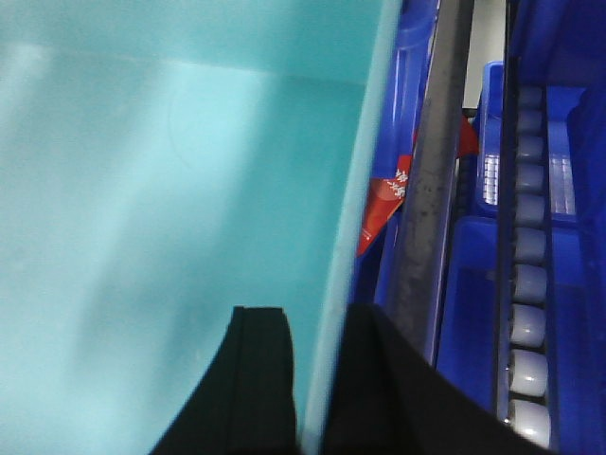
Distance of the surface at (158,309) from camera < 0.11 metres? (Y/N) N
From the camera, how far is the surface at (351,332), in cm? Approx. 10.0 centimetres
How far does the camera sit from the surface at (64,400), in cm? Approx. 20.2 centimetres
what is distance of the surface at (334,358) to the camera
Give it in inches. Approx. 3.6 inches
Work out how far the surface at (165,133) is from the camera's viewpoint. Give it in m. Approx. 0.223 metres
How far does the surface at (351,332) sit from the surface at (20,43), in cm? Approx. 24.2 centimetres
